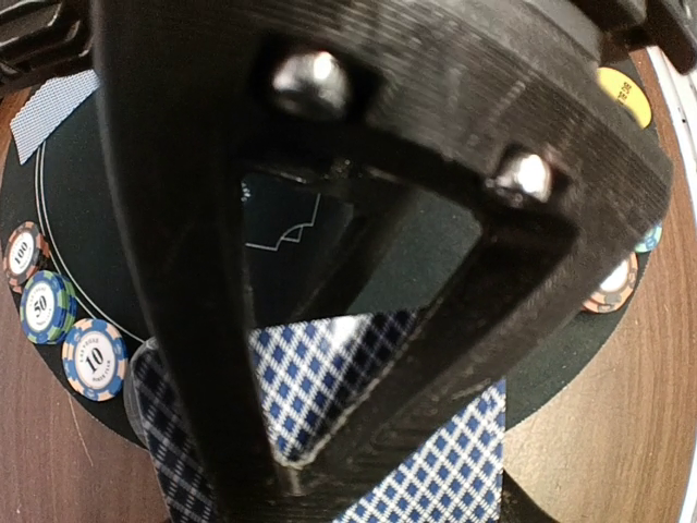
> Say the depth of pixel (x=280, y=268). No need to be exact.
It's roughly 6 in from the lens.
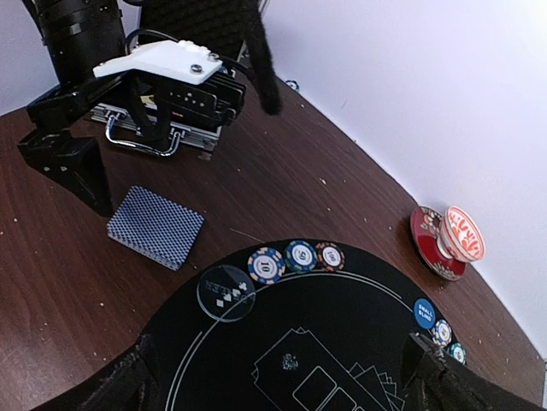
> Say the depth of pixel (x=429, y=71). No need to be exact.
It's roughly 18 in from the lens.
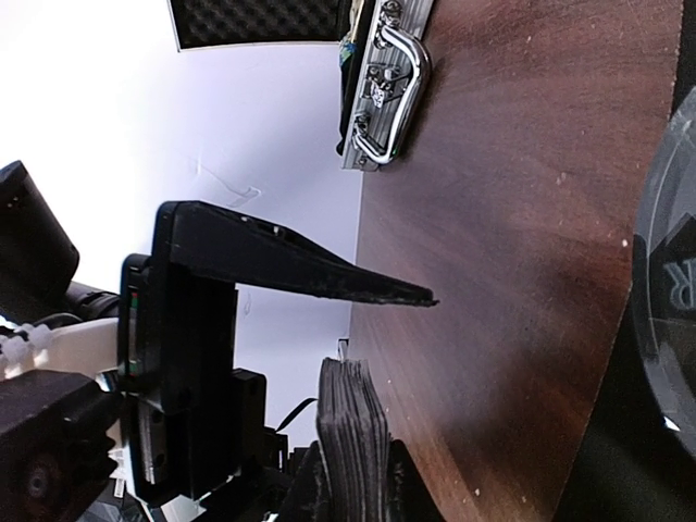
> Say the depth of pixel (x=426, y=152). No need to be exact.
It's roughly 8 in from the lens.
